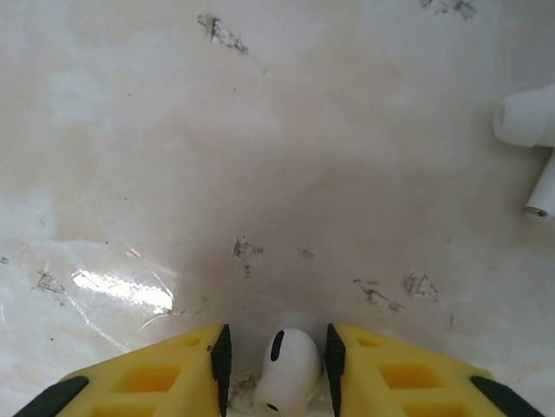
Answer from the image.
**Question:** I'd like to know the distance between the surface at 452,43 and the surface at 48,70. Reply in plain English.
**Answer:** The estimated distance from the surface at 48,70 to the surface at 452,43 is 10.0 centimeters.

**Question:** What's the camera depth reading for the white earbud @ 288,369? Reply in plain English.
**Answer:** The white earbud @ 288,369 appears at a camera distance of 8.3 centimeters.

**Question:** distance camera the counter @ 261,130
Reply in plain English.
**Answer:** The range from the camera to the counter @ 261,130 is 8.6 centimeters.

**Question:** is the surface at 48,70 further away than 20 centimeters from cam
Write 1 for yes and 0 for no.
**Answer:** 0

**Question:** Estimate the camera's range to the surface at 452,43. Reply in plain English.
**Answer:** The estimated depth of the surface at 452,43 from the camera is 8.1 centimeters.

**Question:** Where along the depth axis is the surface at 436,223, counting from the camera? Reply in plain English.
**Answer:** The camera sees the surface at 436,223 at a depth of 8.8 centimeters.

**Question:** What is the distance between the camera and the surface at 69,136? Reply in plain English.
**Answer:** By my estimate, the surface at 69,136 is 8.7 centimeters from the camera.

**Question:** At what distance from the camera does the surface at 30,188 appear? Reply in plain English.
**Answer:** The surface at 30,188 sits 9.0 centimeters from the camera.

